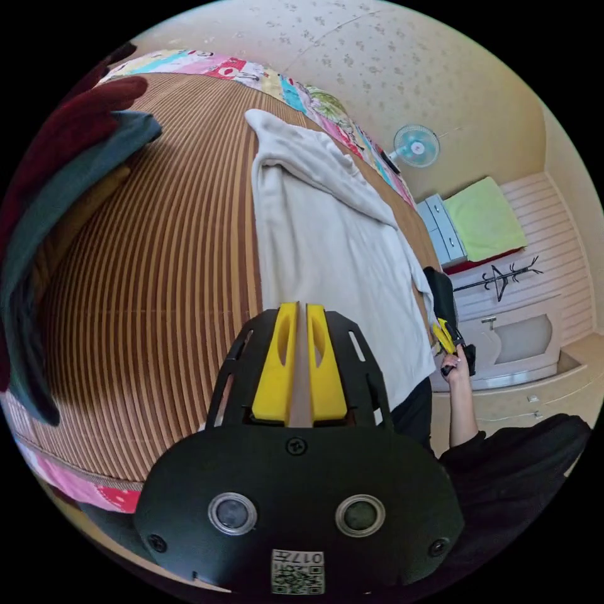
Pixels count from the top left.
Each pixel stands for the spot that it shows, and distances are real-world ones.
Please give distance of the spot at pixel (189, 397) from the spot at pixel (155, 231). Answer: Estimated: 14.2 cm.
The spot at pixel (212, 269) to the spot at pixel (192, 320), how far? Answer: approx 4.9 cm
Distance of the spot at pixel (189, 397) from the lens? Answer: The depth is 10.9 cm.
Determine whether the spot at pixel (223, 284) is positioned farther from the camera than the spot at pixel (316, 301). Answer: no
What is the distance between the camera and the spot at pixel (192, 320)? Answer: Roughly 12.5 cm.
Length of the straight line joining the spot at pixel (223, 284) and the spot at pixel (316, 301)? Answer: About 10.8 cm apart.
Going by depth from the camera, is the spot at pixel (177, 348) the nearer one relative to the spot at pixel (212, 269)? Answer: yes
